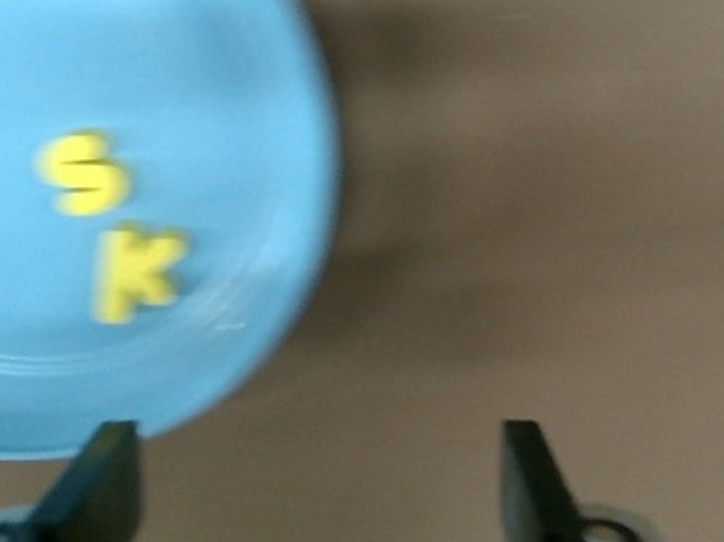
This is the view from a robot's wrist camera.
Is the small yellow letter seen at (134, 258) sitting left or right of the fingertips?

left

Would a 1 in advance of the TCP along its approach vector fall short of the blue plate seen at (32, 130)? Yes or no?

Yes

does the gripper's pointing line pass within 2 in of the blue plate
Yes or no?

No

